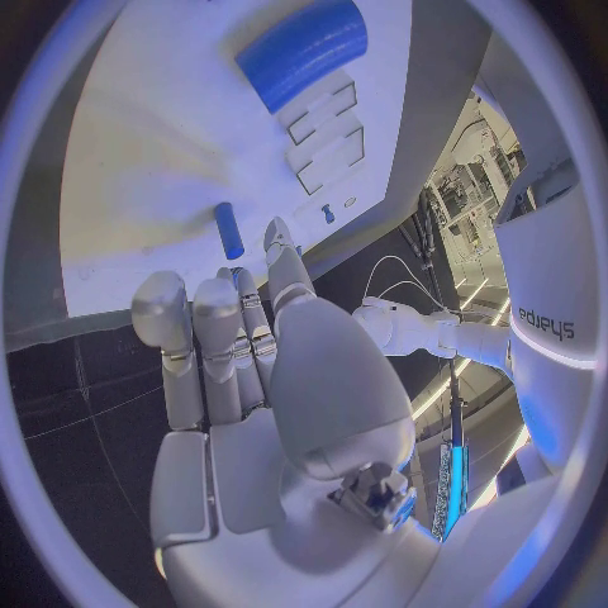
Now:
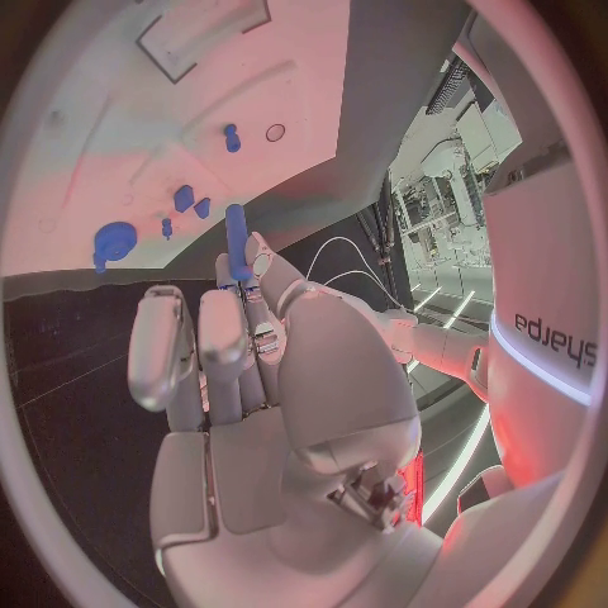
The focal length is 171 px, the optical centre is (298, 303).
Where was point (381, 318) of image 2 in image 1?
[428, 321]
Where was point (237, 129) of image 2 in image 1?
[330, 207]
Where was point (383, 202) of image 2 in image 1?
[421, 210]
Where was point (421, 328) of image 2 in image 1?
[462, 327]
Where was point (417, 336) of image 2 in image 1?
[459, 334]
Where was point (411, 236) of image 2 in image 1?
[451, 229]
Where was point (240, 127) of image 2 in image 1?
[328, 204]
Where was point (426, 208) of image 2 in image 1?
[463, 196]
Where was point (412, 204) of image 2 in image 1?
[448, 195]
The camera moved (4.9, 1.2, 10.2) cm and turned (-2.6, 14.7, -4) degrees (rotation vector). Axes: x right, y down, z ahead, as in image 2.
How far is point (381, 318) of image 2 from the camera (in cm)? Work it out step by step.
Same point in image 1: (428, 321)
Lens distortion: too large to triangulate
Depth by eye: about 38.9 cm
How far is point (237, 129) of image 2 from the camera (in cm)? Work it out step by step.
Same point in image 1: (330, 207)
Lens distortion: too large to triangulate
Depth by eye: about 12.7 cm
